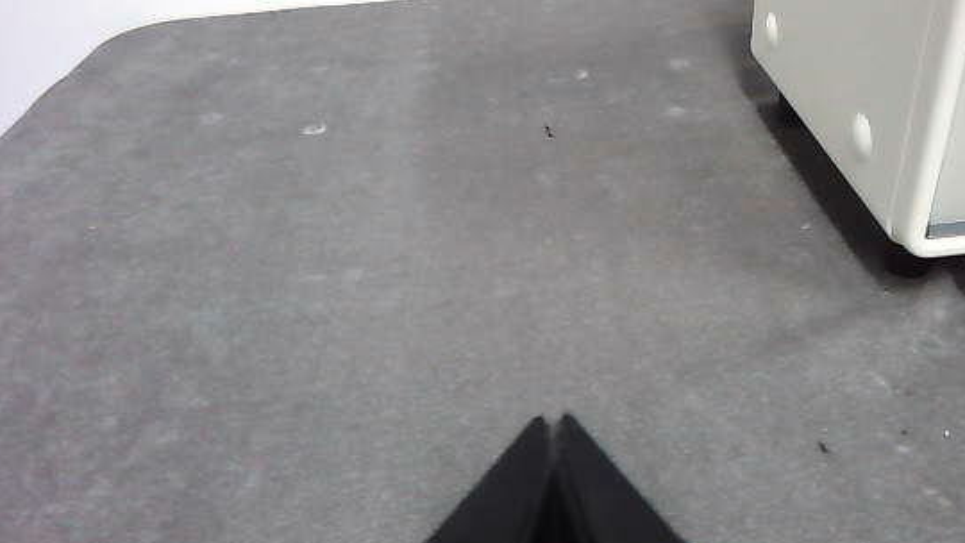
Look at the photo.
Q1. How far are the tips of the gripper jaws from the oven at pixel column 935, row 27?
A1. 21.4 cm

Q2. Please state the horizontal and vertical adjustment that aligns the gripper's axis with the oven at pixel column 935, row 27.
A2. right: 12.3 cm; up: 4.3 cm

